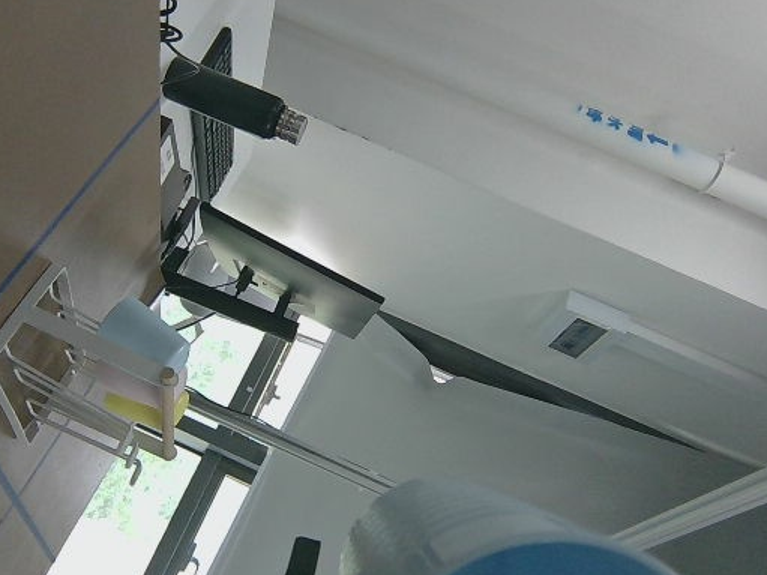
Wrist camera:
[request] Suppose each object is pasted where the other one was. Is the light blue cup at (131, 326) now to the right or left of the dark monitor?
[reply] Right.
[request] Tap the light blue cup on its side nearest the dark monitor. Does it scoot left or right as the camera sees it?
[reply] Left.
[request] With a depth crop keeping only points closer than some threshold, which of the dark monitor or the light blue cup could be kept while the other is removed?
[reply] The light blue cup.
